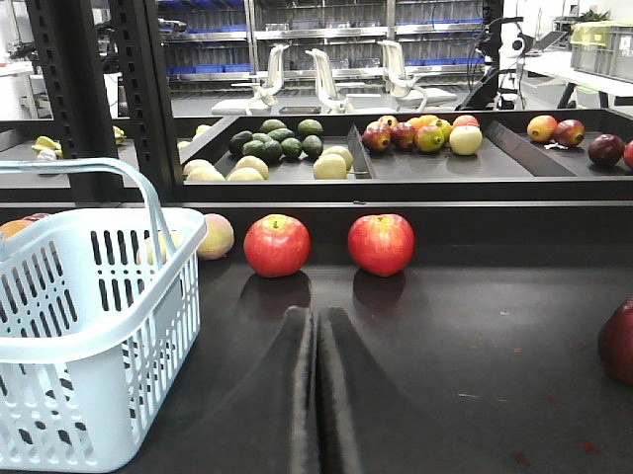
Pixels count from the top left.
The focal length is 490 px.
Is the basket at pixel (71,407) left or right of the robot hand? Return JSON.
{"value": "left"}
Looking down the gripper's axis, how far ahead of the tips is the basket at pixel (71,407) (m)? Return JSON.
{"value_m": 0.202}
